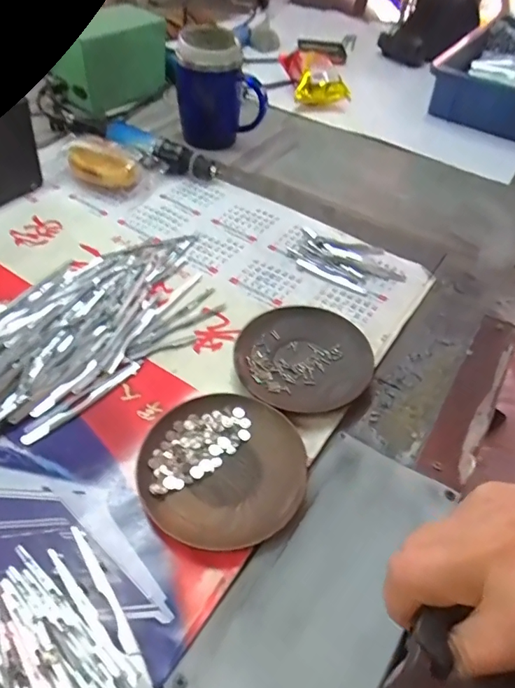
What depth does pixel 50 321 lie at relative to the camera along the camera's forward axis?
0.402 meters

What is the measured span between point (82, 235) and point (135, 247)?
2.58 inches

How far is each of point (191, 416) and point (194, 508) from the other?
0.229 feet

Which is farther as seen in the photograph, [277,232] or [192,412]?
[277,232]

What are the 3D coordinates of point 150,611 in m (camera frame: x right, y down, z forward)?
(-0.063, 0.158, 0.271)

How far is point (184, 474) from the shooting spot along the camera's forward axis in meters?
0.320

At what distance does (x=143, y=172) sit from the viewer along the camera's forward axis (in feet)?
1.880

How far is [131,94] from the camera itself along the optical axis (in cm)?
74.8

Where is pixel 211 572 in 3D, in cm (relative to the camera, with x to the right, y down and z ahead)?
(-2.9, 14.3, 28.8)

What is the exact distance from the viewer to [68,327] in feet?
1.308

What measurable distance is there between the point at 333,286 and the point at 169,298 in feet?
0.552

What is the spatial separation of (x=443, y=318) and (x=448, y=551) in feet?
0.978

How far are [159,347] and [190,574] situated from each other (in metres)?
0.190

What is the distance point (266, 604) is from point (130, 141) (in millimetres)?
554

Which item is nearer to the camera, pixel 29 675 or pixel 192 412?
pixel 29 675

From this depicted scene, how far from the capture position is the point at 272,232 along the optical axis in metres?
0.539

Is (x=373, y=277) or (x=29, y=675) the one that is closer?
(x=29, y=675)

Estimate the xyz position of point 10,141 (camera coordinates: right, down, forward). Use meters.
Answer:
(-0.281, -0.230, 0.523)

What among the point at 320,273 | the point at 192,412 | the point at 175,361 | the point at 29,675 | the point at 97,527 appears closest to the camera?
the point at 29,675

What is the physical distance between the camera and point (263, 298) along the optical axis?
462 millimetres

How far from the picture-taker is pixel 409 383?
397 mm

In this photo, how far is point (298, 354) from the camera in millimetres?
407

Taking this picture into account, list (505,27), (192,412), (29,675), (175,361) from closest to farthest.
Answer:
(29,675), (192,412), (175,361), (505,27)
